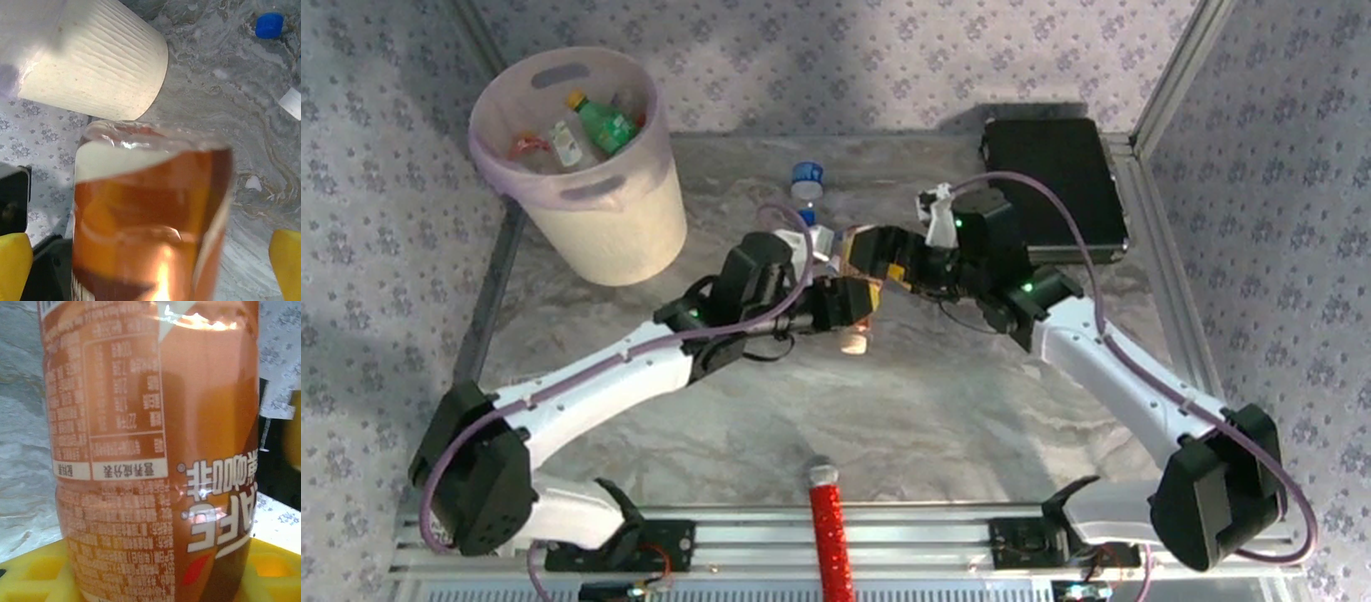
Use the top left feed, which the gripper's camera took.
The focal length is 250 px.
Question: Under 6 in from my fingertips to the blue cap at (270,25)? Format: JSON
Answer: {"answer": false}

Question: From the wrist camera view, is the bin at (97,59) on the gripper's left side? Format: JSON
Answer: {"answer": true}

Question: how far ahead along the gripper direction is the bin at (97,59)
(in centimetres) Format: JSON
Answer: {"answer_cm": 34.7}

